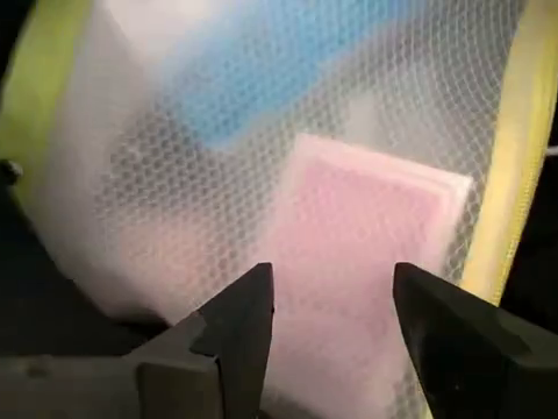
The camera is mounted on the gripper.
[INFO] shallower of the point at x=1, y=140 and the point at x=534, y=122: point at x=534, y=122
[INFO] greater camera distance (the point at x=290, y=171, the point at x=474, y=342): point at x=290, y=171
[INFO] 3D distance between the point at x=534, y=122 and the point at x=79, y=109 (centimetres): 18.2
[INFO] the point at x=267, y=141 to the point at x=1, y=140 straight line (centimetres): 11.9
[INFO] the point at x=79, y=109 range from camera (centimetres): 17.0
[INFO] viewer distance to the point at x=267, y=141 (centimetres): 15.5
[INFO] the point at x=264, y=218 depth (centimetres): 14.9
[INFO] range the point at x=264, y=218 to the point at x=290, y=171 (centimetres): 2.1
